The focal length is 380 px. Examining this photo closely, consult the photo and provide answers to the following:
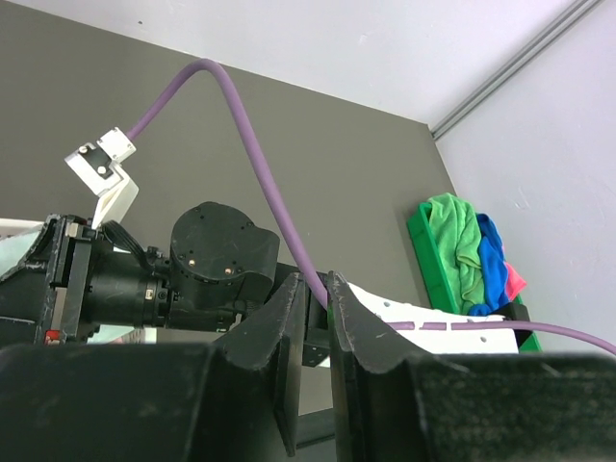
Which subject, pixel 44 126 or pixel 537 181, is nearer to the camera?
pixel 44 126

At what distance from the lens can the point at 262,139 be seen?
76.9 centimetres

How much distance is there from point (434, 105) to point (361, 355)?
114.5cm

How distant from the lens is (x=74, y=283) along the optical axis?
25.8cm

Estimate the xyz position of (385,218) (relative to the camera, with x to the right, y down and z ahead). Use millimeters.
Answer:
(163, -29, 846)

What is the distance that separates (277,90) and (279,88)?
0.015 metres

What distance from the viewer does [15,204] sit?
1.594 feet

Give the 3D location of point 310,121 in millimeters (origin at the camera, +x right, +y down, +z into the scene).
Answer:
(-6, -255, 872)

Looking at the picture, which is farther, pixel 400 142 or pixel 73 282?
pixel 400 142

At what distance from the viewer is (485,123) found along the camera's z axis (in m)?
1.059

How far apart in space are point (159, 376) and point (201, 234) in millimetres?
218

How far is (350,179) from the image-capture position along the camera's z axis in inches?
33.43

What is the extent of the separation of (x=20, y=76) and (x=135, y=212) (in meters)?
0.277

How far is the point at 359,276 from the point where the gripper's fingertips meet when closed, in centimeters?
59.0

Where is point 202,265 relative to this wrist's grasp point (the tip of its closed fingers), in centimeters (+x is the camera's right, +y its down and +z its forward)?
(-6.9, 0.2, 8.3)

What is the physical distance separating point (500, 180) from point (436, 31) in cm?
42.2

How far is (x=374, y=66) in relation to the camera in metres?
0.914

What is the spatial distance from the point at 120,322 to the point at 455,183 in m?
1.048

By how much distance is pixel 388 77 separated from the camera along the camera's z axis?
0.954 m

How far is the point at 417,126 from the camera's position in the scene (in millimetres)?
1120

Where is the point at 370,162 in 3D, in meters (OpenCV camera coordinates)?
(0.139, -0.169, 0.916)

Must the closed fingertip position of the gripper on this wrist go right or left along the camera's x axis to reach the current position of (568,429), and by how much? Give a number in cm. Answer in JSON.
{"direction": "right", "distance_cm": 1.9}

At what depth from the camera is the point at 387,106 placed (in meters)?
1.055

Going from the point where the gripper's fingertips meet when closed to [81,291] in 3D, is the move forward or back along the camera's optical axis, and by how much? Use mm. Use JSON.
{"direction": "forward", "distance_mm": 109}

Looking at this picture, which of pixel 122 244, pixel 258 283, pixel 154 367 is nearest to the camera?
pixel 154 367

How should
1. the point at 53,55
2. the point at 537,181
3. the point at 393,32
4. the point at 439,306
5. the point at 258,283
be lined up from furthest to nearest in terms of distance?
the point at 537,181
the point at 393,32
the point at 439,306
the point at 53,55
the point at 258,283

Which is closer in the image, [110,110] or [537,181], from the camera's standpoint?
[110,110]
